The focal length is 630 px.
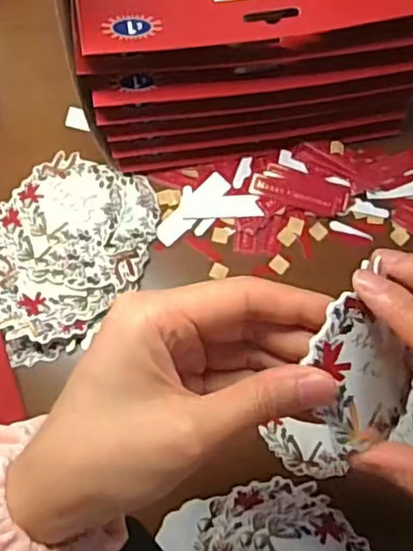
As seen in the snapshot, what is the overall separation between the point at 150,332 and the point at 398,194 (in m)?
0.27

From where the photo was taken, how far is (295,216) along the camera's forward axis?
0.43m

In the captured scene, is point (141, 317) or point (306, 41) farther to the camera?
point (306, 41)

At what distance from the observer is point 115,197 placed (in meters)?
0.41

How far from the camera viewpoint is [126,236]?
40.3cm

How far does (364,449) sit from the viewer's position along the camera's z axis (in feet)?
0.81

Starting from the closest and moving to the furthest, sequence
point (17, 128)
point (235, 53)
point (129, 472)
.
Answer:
point (129, 472), point (235, 53), point (17, 128)

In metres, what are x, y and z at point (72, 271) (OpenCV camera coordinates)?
(-0.083, -0.002, 0.387)

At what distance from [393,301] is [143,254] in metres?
0.21

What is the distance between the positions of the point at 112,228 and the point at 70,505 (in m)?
0.22

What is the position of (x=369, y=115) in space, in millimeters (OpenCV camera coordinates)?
(109, -108, 435)

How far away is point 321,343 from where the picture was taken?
232 millimetres

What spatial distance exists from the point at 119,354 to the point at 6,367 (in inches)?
6.96

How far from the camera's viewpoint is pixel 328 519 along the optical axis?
35.6cm

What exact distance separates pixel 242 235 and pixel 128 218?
0.249 feet

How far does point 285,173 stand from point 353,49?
0.314 feet

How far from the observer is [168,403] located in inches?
8.59

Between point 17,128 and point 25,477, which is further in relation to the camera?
point 17,128

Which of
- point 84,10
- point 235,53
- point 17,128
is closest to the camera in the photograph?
point 84,10

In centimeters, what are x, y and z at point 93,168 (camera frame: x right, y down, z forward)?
(-7.7, -7.2, 42.4)

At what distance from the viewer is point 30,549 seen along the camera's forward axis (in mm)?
212

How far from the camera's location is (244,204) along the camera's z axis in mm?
422

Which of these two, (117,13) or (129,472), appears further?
(117,13)
